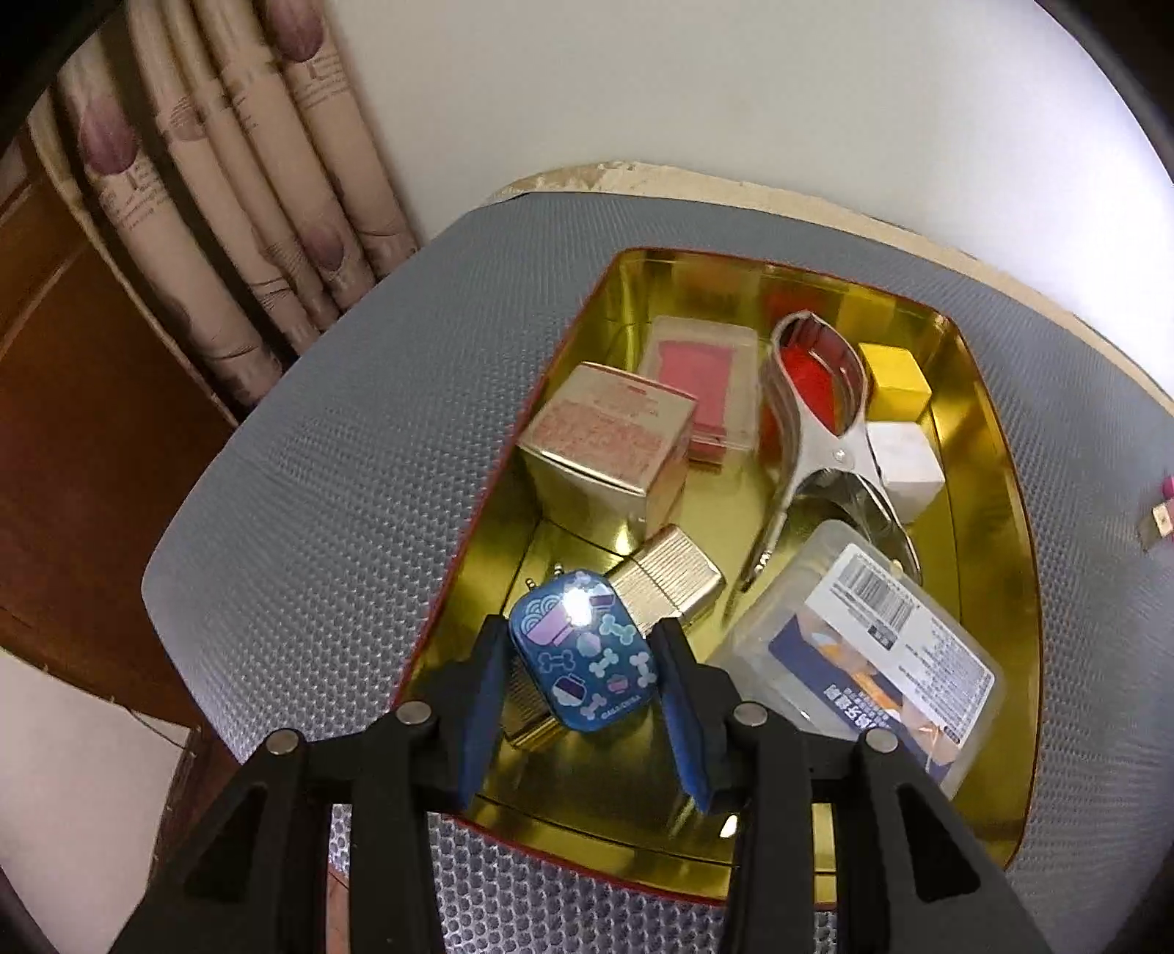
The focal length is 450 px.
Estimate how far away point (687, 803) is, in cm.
12.1
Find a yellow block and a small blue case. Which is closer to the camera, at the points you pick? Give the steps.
Yellow block: at (894, 379), depth ≈ 16.0 cm
Small blue case: at (583, 654), depth ≈ 10.5 cm
Depths: 10.5 < 16.0
Closer to the camera: small blue case
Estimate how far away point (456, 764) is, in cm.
6.6
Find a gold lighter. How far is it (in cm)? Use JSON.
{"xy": [667, 580], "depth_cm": 13.9}
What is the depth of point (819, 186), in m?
0.341
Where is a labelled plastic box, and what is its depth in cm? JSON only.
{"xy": [865, 661], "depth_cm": 9.9}
